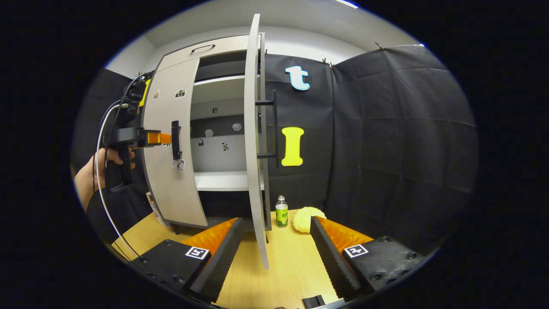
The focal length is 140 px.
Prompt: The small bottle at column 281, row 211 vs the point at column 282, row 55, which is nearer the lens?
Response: the small bottle at column 281, row 211

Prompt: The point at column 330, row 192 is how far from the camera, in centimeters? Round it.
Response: approx. 110 centimeters

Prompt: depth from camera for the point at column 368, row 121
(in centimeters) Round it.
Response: approx. 75 centimeters

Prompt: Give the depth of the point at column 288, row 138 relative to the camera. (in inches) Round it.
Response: approx. 37 inches

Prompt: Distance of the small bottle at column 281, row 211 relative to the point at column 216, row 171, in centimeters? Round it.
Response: approx. 41 centimeters

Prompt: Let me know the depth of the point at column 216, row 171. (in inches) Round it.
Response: approx. 27 inches

